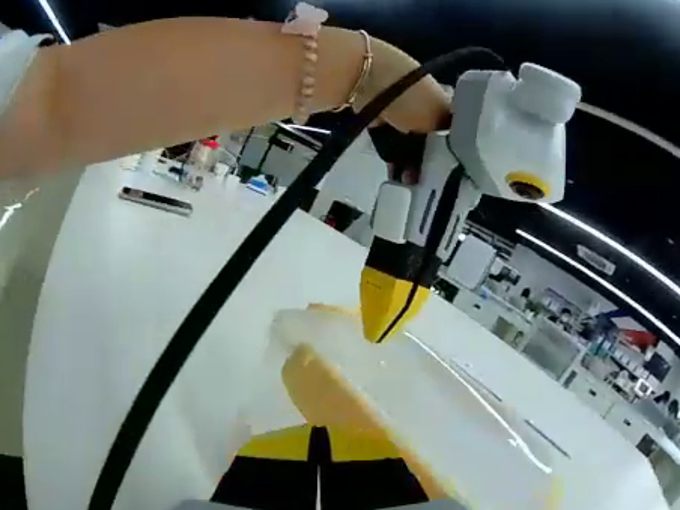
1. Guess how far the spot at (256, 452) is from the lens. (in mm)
80 mm.
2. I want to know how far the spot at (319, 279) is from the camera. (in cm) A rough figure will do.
Looks like 59 cm.
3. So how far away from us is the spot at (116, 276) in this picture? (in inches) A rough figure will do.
It's 10 in away.
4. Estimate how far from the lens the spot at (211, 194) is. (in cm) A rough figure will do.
The camera is 94 cm from the spot at (211, 194).
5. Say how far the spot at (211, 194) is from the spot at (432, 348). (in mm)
793 mm or so.
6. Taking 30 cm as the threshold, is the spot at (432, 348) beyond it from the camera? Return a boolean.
True
